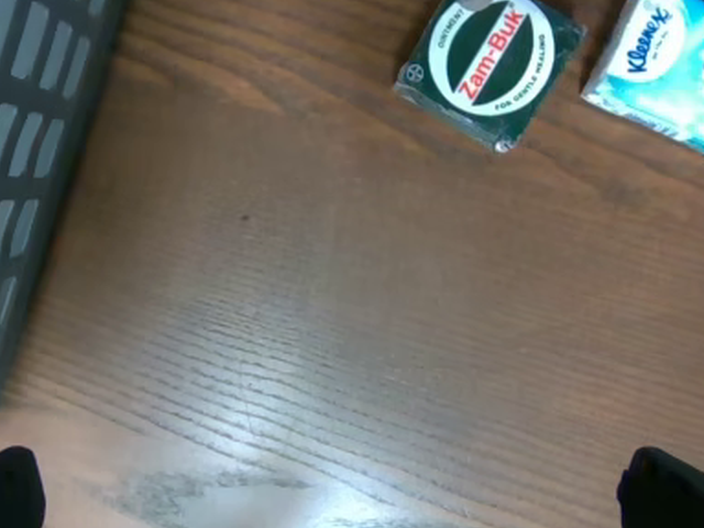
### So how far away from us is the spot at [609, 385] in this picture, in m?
roughly 0.31 m

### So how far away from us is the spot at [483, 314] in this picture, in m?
roughly 0.31 m

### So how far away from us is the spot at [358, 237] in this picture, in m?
roughly 0.30 m

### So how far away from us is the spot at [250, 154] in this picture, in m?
roughly 0.30 m

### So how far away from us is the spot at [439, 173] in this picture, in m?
roughly 0.30 m

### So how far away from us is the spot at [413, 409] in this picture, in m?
roughly 0.31 m

